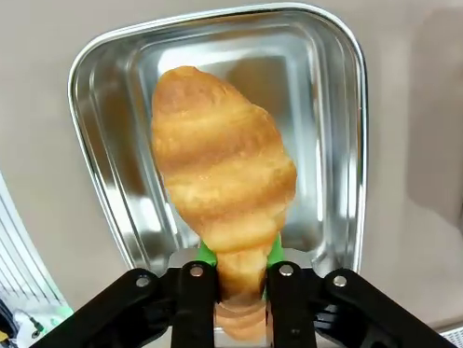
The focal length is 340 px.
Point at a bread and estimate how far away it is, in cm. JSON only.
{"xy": [226, 170], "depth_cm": 10.5}
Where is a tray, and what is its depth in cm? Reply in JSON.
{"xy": [289, 54], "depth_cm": 17.5}
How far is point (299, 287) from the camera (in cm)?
9.1
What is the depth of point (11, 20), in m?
0.181
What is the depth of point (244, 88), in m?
0.187
